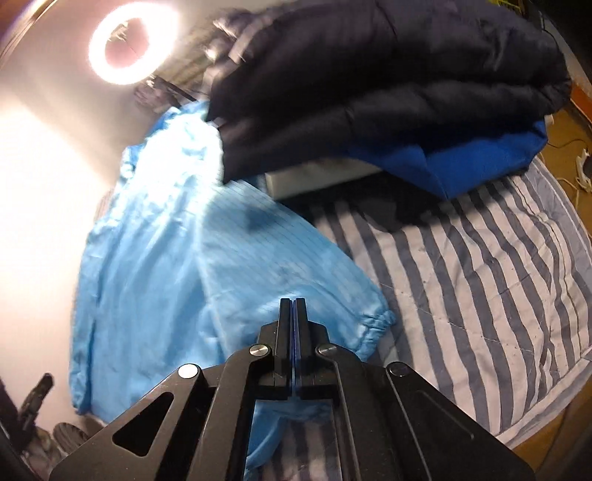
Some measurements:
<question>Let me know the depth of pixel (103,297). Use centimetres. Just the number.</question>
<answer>28.9</answer>
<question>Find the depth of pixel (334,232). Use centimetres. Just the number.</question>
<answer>17.6</answer>
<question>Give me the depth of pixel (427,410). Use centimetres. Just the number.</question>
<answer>4.5</answer>
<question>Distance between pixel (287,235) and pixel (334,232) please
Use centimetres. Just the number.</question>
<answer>4.1</answer>
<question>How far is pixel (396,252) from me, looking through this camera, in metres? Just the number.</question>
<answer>0.152</answer>
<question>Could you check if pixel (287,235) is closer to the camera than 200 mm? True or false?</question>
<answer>True</answer>
